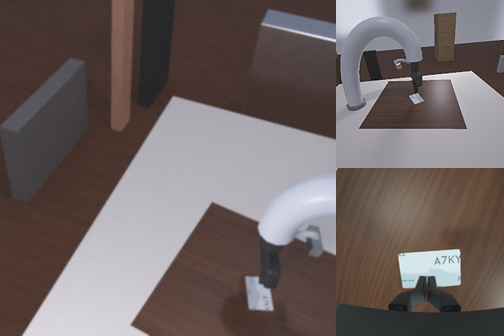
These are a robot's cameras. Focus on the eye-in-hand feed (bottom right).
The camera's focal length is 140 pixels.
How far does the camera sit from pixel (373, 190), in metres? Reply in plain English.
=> The z-distance from the camera to pixel (373, 190) is 0.180 metres.
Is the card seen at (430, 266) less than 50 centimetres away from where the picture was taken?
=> Yes
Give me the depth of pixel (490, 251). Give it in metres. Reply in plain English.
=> Seen from the camera, pixel (490, 251) lies at a depth of 0.184 metres.
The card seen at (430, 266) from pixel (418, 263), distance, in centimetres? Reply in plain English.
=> The distance separating the card seen at (430, 266) and pixel (418, 263) is roughly 1.7 centimetres.
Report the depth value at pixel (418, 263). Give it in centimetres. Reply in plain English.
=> Pixel (418, 263) appears at a camera distance of 19.5 centimetres.
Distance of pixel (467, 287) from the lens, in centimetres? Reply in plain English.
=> In camera coordinates, pixel (467, 287) has a depth of 19.8 centimetres.
